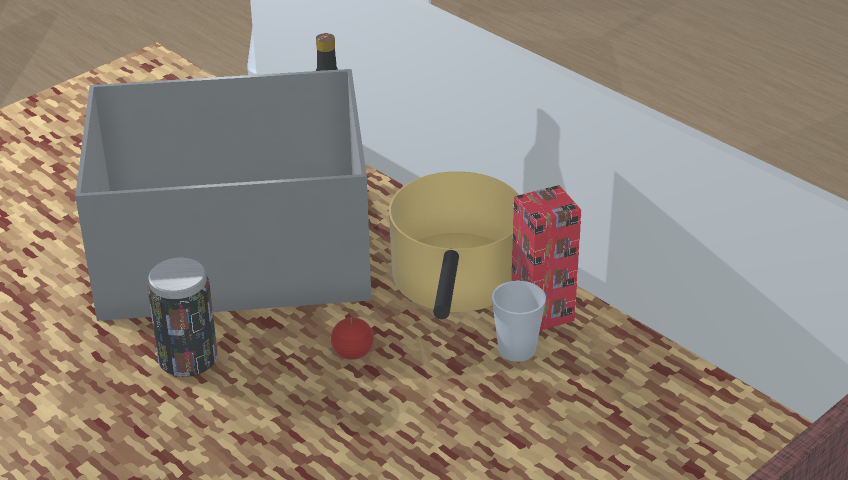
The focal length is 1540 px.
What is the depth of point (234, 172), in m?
2.46
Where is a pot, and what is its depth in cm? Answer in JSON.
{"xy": [456, 225], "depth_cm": 238.7}
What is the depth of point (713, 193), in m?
2.34
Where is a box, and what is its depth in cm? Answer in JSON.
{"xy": [548, 249], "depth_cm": 212.4}
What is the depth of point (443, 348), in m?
2.18
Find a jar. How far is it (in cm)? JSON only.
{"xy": [182, 317], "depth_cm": 206.4}
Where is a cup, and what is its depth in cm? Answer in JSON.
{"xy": [518, 318], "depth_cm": 209.4}
